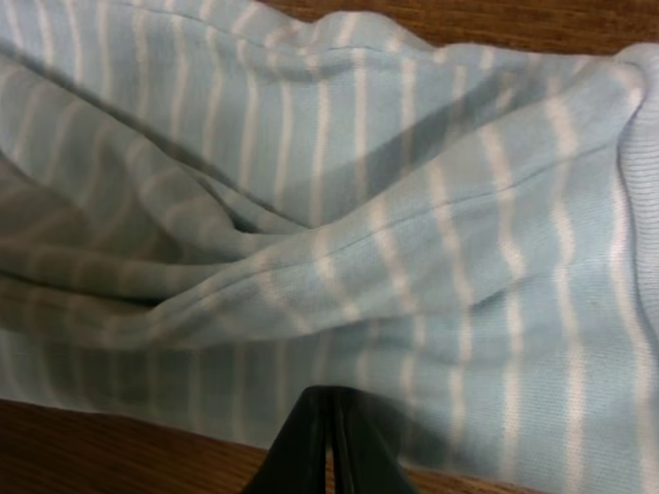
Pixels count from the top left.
Q: If I'm looking through this camera, how far away is the surface at column 212, row 268?
(A) 17.4cm
(B) 3.3cm
(C) 10.0cm
(D) 5.8cm
A: (C)
Q: How far is the surface at column 409, row 317 from where the picture was taken?
(A) 9.2cm
(B) 15.1cm
A: (A)
Q: So is the surface at column 651, row 459 further from the camera than 5cm, would you say?
(A) No
(B) Yes
A: (B)
Q: How far does the camera sit from the surface at column 559, row 416?
(A) 8.2cm
(B) 3.8cm
A: (A)
Q: How far is the surface at column 306, row 383 from where the picture was taken?
(A) 9.9cm
(B) 5.1cm
(C) 37.1cm
(D) 19.1cm
A: (A)
Q: Please determine how far apart the surface at column 652, row 415 and the surface at column 306, row 383 are.
(A) 31.0cm
(B) 67.0cm
(C) 14.4cm
(D) 6.7cm
A: (D)
